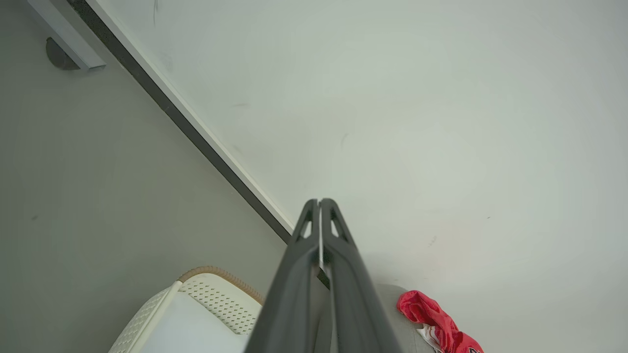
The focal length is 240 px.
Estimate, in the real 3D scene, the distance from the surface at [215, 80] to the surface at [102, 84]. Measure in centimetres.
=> 25
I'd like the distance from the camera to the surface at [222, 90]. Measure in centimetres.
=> 58
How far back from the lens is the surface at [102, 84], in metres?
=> 0.52
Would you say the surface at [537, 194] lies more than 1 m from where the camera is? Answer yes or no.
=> No.
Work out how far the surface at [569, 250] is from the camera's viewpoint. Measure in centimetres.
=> 67
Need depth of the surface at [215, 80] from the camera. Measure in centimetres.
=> 57
